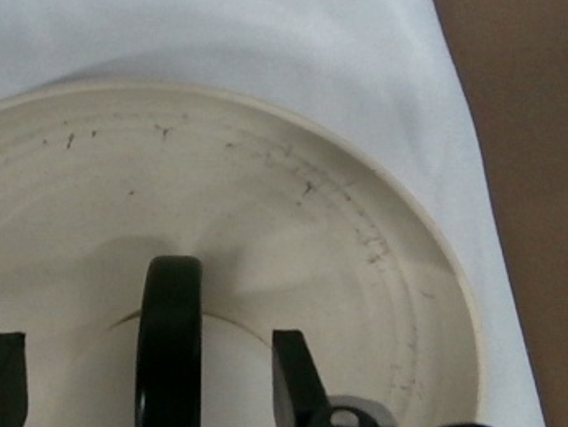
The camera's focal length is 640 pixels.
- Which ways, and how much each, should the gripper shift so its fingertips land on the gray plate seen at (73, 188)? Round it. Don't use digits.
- One inch to the left, then one inch up, then two inches forward
